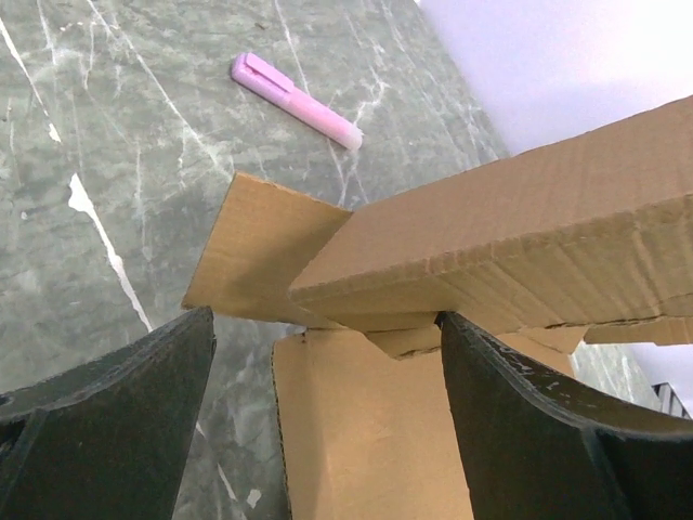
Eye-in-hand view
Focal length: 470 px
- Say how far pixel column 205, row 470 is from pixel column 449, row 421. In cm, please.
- approximately 12.9 centimeters
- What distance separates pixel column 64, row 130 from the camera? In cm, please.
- approximately 23.4 centimeters
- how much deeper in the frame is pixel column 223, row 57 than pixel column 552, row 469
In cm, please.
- approximately 27.6 centimeters
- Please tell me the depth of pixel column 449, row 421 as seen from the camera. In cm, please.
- approximately 25.5 centimeters
